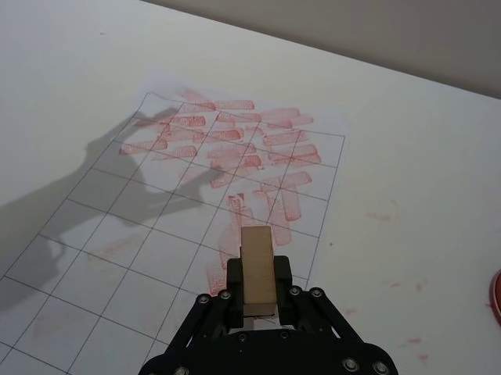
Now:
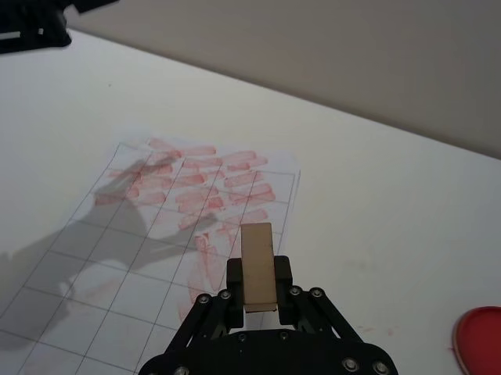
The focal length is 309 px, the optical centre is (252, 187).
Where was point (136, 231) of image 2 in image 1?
[162, 186]
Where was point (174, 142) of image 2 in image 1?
[207, 94]
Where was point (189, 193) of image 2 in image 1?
[222, 148]
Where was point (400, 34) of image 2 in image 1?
out of view
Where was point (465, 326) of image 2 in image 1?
out of view
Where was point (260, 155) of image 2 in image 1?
[303, 112]
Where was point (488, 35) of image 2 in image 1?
out of view
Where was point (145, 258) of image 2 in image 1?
[171, 215]
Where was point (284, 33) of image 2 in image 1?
out of view
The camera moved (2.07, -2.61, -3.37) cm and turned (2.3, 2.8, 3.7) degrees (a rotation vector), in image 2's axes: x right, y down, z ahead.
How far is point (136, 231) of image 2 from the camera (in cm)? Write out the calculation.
In image 1: (162, 186)
Lens distortion: small
Without the rotation = (162, 186) rotated by (-2.3, -2.8, -3.7) degrees = (146, 205)
Parallax in y = 205 - 231 = -26 px
Pixels from centre = 205 - 187 = 18 px
Depth = (focal length · move down - pixels from centre · move ahead) / parallax = (309 · (-2.61) - 18 · (-3.37)) / (-26) = (-806.49 - (-60.66)) / (-26) = -745.83 / (-26) = 28.7 cm
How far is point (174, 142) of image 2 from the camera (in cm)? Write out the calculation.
In image 1: (207, 94)
Lens distortion: small
Without the rotation = (207, 94) rotated by (-2.3, -2.8, -3.7) degrees = (187, 110)
Parallax in y = 110 - 142 = -32 px
Pixels from centre = 110 - 187 = -77 px
Depth = (focal length · move down - pixels from centre · move ahead) / parallax = (309 · (-2.61) - (-77) · (-3.37)) / (-32) = (-806.49 - 259.49) / (-32) = -1065.98 / (-32) = 33.3 cm
